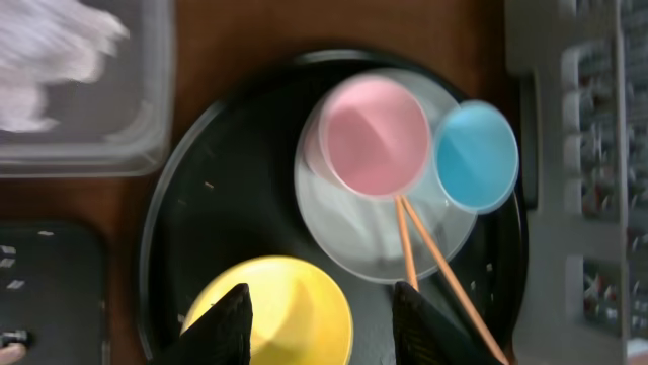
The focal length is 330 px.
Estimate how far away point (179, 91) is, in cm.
25.6
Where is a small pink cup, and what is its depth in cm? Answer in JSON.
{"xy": [368, 143], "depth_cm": 24.5}
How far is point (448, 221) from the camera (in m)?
0.324
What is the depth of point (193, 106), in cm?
25.9
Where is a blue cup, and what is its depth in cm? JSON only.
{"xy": [476, 145], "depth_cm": 25.5}
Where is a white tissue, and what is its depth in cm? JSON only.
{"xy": [59, 34], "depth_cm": 19.9}
